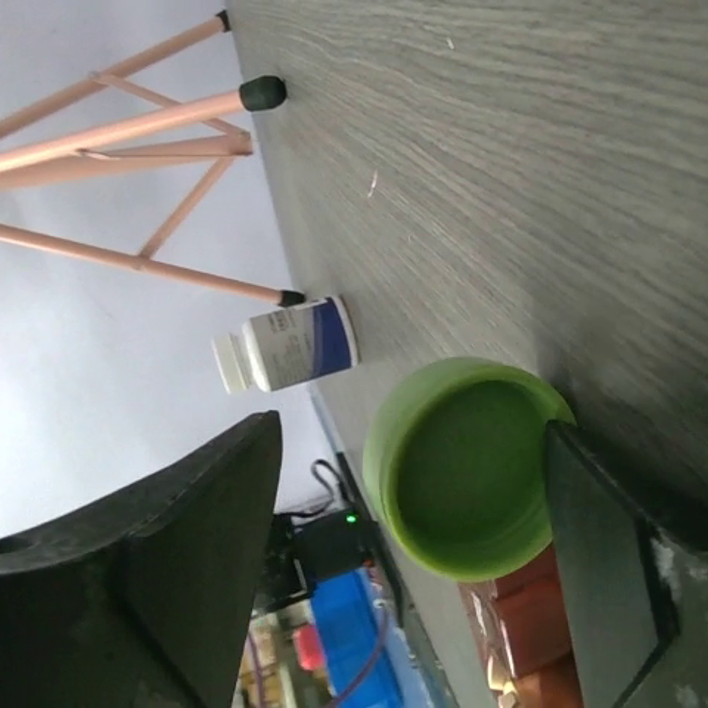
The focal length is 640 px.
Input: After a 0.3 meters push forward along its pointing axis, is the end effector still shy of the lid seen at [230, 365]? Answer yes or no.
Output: no
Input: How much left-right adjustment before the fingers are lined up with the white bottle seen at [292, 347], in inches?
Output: 3 inches left
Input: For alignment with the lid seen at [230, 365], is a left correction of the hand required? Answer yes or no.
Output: yes
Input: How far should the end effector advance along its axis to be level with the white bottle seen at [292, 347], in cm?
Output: approx. 18 centimeters
